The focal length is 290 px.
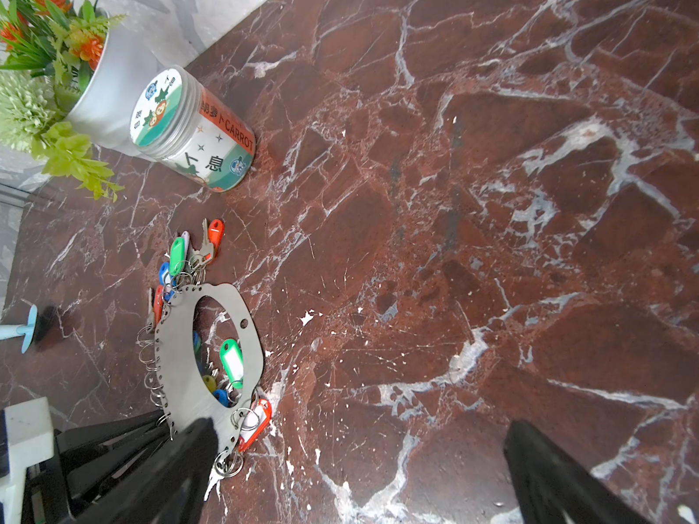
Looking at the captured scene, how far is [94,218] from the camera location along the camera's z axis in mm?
489

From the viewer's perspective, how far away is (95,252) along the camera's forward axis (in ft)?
1.522

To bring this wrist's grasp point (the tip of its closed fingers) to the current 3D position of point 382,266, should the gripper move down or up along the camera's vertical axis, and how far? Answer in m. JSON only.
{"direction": "up", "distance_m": 0.048}

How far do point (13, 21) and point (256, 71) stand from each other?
212 mm

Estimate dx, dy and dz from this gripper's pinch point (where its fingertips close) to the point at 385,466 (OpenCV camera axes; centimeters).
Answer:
(2.4, 8.2, 10.9)

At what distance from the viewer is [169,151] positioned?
0.277m

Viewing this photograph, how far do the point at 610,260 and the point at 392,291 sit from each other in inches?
5.36

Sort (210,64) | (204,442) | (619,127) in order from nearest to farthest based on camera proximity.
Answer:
(204,442) < (619,127) < (210,64)

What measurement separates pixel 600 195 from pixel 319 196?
212 millimetres

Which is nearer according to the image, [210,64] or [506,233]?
[506,233]

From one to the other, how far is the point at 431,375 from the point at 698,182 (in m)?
0.183

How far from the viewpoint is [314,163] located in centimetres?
29.2

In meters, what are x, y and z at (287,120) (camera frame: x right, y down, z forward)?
(-0.067, -0.144, 0.324)

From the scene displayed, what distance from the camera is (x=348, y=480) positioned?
0.700 ft

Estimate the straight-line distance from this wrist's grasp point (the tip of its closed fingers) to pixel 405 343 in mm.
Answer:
127

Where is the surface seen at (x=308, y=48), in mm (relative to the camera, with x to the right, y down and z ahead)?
(-46, -223, 332)

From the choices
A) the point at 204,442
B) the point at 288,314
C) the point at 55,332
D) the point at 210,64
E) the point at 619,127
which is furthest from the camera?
the point at 55,332

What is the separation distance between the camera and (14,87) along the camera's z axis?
0.867ft

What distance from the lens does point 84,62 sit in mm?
292

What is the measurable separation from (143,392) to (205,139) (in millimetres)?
275

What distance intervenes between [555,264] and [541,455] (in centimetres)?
14.0

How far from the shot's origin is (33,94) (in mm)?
271

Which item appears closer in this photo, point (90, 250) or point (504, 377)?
point (504, 377)

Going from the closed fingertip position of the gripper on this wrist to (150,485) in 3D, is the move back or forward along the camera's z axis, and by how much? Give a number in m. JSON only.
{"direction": "back", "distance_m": 0.026}

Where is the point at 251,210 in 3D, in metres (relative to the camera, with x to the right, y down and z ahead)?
(-0.105, -0.052, 0.320)

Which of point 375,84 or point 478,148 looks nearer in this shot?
point 478,148

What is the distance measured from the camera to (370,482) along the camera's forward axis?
8.11 inches
